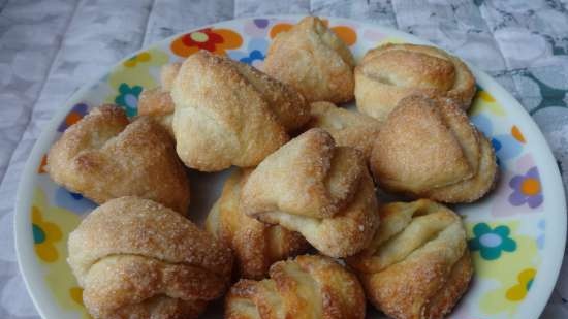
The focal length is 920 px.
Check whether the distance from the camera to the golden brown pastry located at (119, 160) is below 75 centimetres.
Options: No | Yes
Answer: Yes
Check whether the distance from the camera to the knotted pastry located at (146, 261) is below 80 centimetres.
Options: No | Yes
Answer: Yes
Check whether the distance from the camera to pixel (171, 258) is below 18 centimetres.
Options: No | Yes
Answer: No
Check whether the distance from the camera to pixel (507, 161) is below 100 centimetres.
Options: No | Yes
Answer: Yes
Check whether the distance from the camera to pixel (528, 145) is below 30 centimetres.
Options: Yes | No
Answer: No
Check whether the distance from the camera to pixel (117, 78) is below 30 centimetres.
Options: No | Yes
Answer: No
